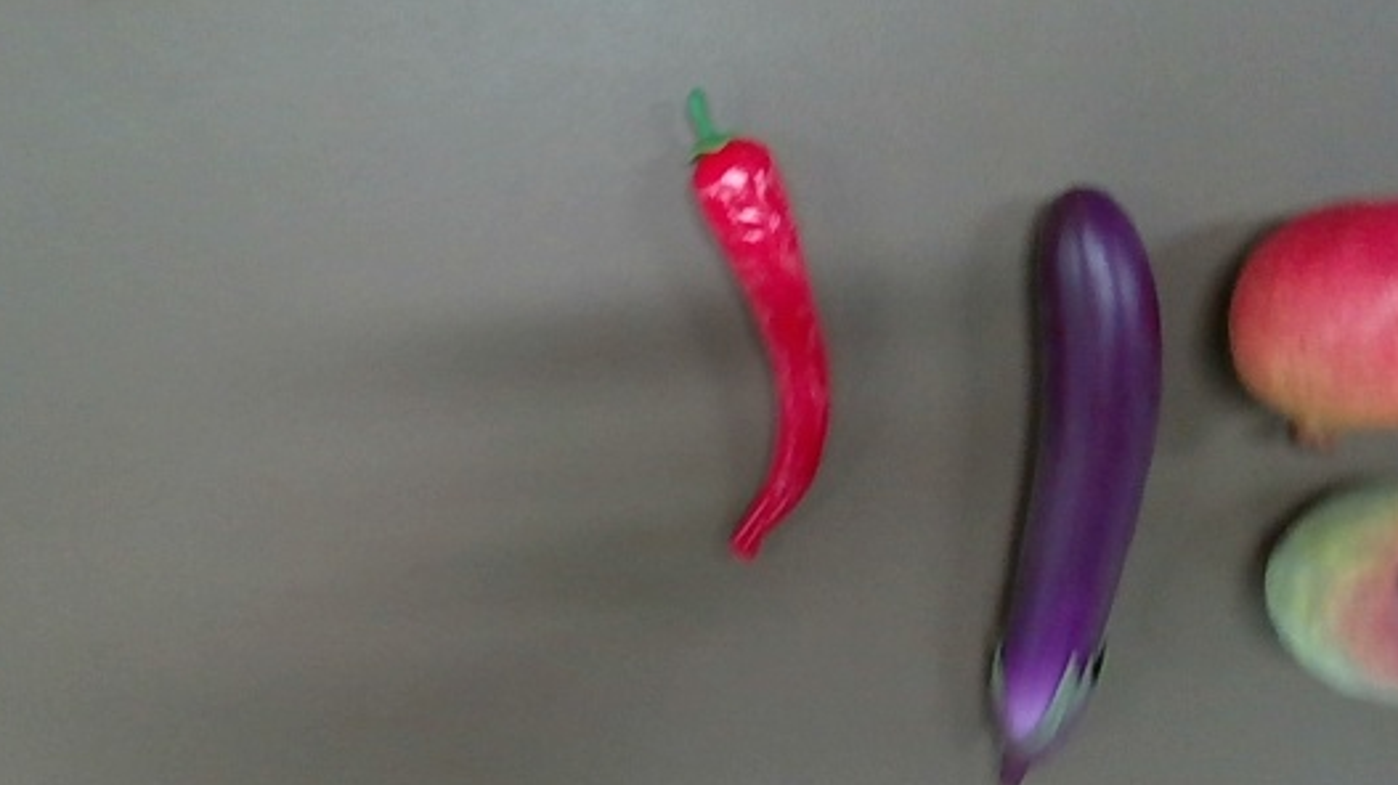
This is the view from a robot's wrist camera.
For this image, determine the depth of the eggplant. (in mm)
374 millimeters

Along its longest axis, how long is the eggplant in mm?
216 millimeters

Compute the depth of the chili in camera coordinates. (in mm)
376 millimeters

